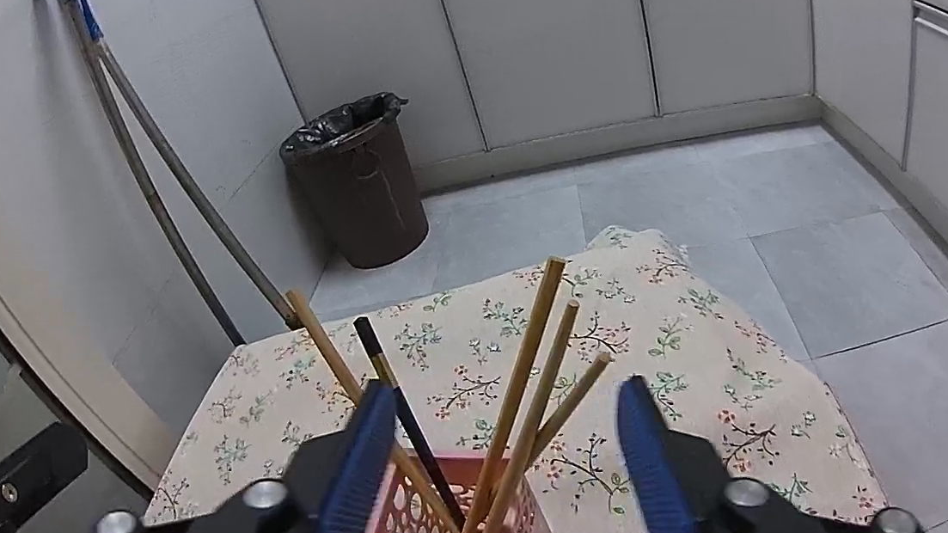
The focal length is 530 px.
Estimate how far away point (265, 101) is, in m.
1.01
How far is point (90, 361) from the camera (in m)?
0.40
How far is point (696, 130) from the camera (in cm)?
116.7
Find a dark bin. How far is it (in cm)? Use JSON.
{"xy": [358, 192], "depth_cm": 99.9}
